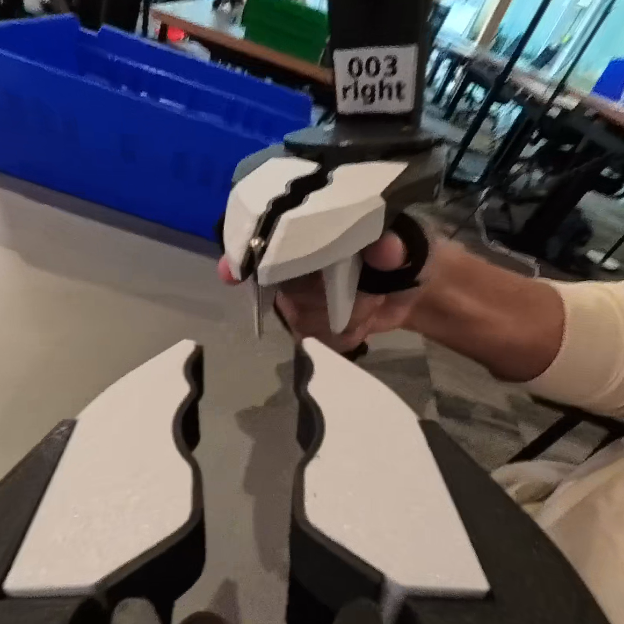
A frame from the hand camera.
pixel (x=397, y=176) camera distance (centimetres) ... 18.5
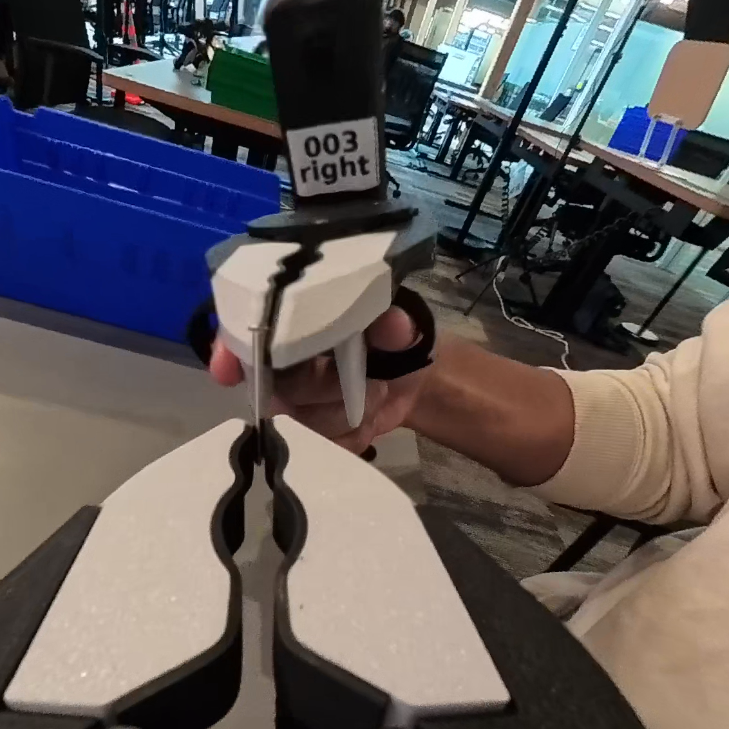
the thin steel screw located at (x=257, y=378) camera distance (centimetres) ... 14.6
